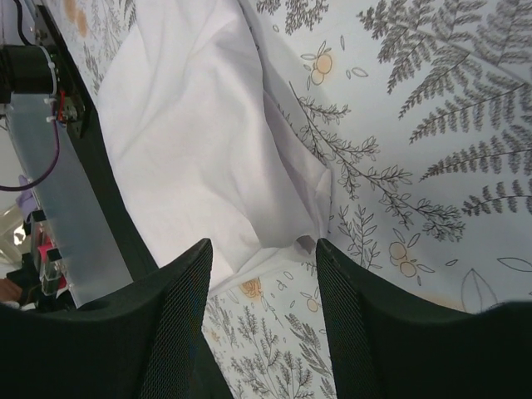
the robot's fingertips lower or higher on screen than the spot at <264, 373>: Higher
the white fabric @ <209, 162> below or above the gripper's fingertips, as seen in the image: Above
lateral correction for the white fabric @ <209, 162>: Left
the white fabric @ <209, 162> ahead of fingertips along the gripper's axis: 3 in
